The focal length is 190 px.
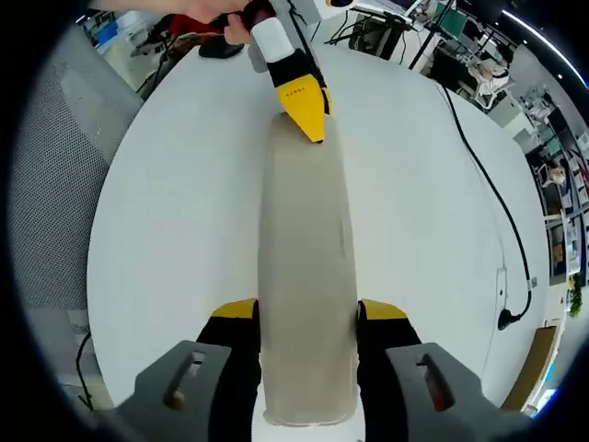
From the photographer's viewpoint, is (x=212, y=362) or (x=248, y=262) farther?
(x=248, y=262)

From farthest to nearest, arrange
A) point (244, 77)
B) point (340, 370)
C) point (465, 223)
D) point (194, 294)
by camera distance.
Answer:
point (244, 77), point (465, 223), point (194, 294), point (340, 370)

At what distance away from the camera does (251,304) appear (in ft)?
0.319

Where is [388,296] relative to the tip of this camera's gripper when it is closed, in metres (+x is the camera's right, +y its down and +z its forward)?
(0.066, 0.018, 0.025)

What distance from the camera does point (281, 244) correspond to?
0.348ft

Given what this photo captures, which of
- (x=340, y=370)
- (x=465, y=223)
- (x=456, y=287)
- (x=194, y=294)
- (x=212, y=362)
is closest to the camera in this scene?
(x=212, y=362)

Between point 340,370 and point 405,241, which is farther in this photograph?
point 405,241

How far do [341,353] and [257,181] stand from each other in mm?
150

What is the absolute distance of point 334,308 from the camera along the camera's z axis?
95mm

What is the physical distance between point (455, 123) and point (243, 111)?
15.01 inches

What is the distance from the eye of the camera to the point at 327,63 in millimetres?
259

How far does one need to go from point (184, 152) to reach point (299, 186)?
0.147 metres

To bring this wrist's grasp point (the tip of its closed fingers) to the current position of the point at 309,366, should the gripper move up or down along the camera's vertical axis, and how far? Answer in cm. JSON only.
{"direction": "down", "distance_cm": 2.4}

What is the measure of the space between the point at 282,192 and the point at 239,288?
85 mm

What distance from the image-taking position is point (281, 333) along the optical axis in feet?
0.287

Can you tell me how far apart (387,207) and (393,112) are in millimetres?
158

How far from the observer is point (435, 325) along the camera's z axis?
0.146m

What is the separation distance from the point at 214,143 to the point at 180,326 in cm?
18.3

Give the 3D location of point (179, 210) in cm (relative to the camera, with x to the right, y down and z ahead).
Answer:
(-11.5, -0.5, 15.5)

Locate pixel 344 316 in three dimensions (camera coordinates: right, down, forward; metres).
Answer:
(0.022, 0.054, 0.093)

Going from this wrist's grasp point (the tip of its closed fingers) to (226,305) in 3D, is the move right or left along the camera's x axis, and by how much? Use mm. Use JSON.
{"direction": "left", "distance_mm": 54}

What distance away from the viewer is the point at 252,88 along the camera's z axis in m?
0.215

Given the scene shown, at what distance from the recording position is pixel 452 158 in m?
0.224

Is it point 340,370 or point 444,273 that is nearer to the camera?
point 340,370

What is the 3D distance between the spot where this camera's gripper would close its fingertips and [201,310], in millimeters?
99

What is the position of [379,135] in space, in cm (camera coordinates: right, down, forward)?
(9.3, -9.8, 21.1)

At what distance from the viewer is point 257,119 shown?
197 millimetres
